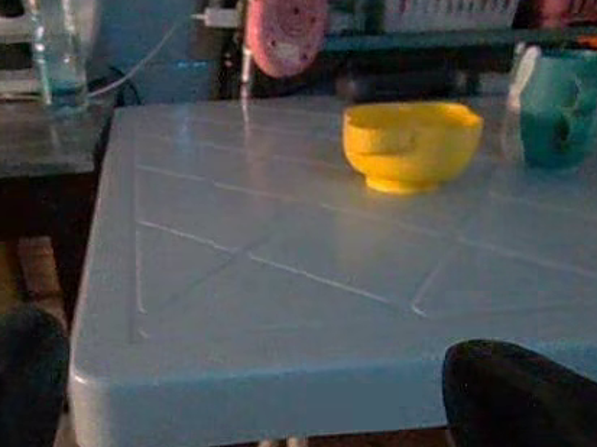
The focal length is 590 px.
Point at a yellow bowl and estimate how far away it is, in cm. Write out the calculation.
Pixel: (411, 146)
Edges: (344, 148), (476, 148)
Span in pixels = 476 - 344 = 132 px
Real span ≈ 9.7 cm
Depth = focal length · real span / span in pixels = 590 · 9.7 / 132 = 43.4 cm
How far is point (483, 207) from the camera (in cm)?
42.1
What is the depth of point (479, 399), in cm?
9.0
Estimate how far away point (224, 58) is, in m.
1.02
